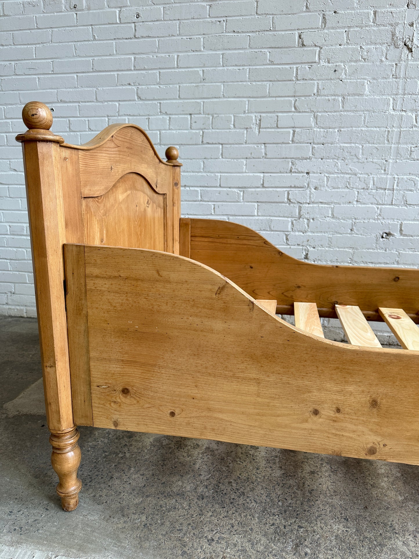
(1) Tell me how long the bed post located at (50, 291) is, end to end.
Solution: 108 cm.
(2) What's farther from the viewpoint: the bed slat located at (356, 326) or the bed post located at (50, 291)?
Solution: The bed slat.
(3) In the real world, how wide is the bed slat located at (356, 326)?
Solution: 10 cm.
